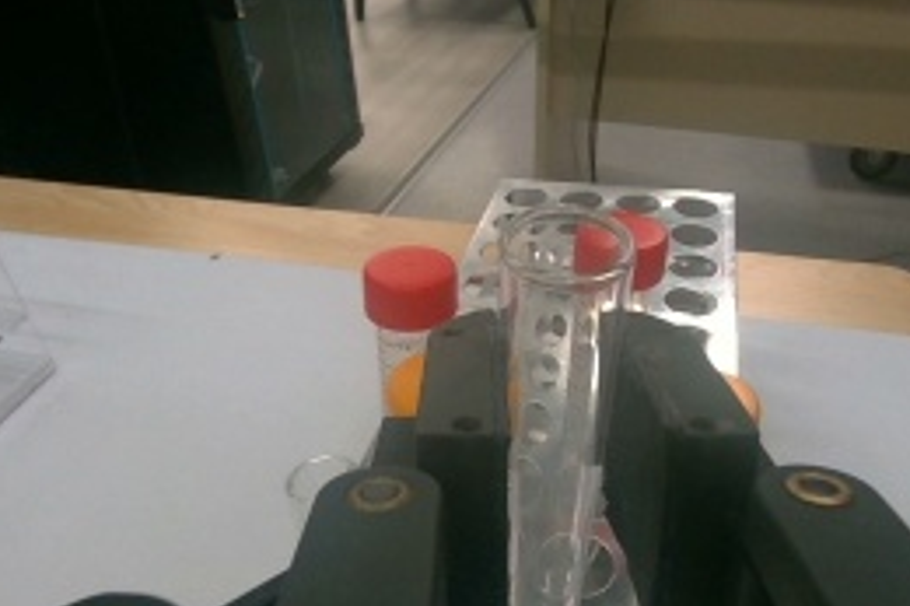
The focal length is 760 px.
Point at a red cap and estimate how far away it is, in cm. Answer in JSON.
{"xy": [411, 274], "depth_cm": 16.6}
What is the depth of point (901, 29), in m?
1.253
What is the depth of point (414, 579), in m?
0.062
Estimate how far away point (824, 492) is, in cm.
7.4
